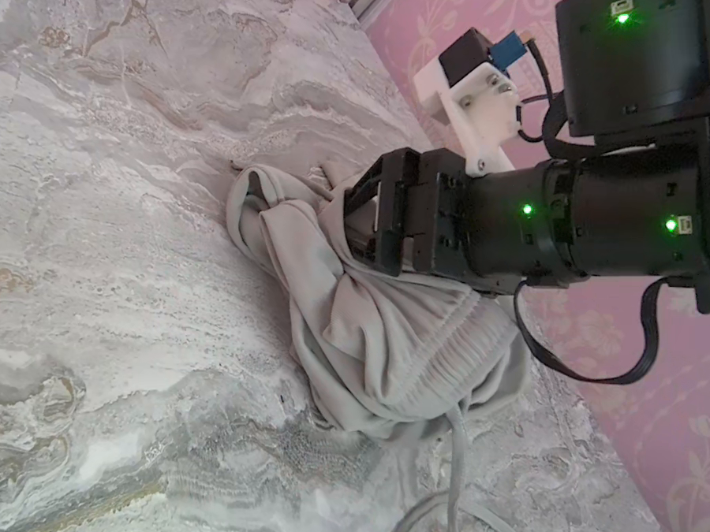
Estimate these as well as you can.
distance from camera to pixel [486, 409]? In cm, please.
48.0

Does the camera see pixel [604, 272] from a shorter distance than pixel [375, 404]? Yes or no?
yes

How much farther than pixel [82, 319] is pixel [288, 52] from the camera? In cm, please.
27.6

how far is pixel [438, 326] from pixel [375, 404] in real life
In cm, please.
6.0

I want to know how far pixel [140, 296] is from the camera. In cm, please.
29.0

